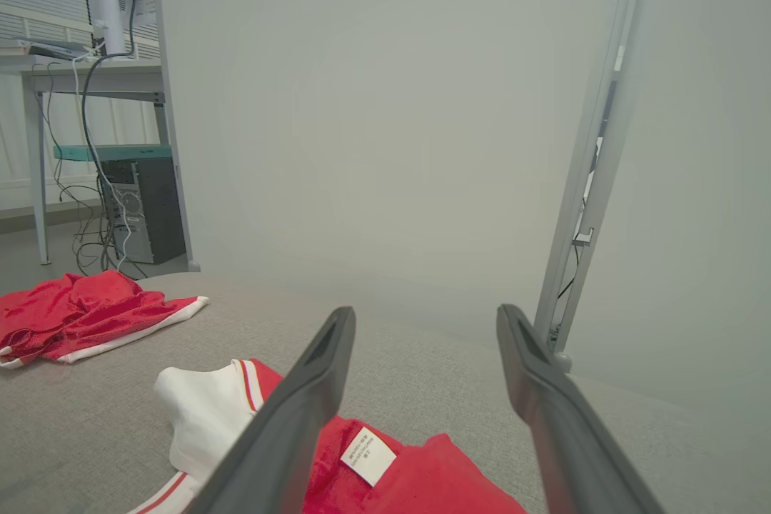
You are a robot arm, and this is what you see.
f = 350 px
### Planning a pinch grasp: is the label at pixel 369,457 narrower than the 53 millimeters finger gap?
(A) Yes
(B) No
(A)

### Please determine how far apart the dark computer tower at pixel 140,177 and the label at pixel 369,457 are.
(A) 3307 millimeters
(B) 1566 millimeters
(B)

### How far away from the viewer does the garment at pixel 61,322 sit?
(A) 208 millimeters
(B) 351 millimeters
(C) 1001 millimeters
(D) 593 millimeters
(B)

